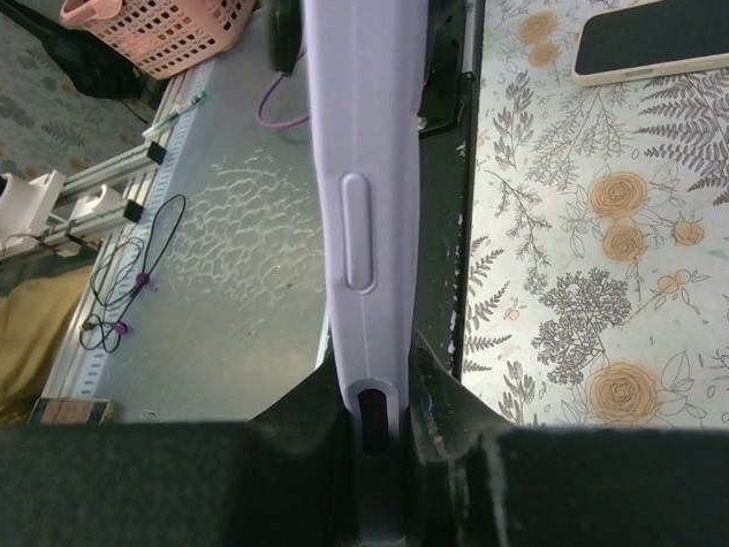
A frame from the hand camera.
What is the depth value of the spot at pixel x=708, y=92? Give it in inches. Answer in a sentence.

The camera sees the spot at pixel x=708, y=92 at a depth of 13.8 in.

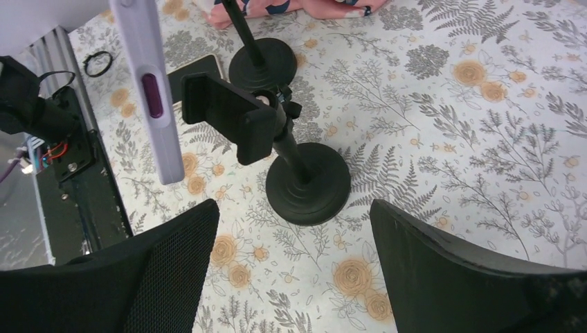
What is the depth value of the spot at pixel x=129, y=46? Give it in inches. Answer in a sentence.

The camera sees the spot at pixel x=129, y=46 at a depth of 3.9 in.

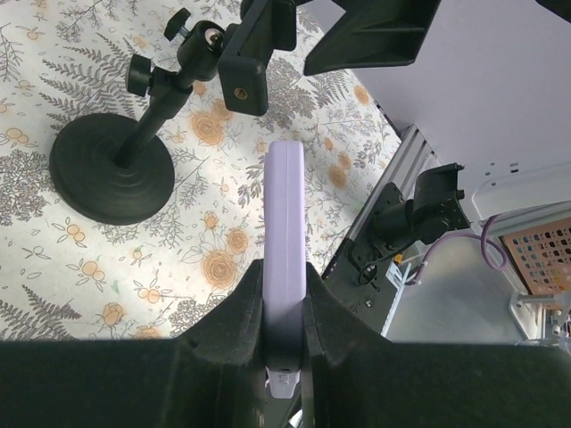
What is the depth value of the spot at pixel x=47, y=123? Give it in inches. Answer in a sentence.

The camera sees the spot at pixel x=47, y=123 at a depth of 13.8 in.

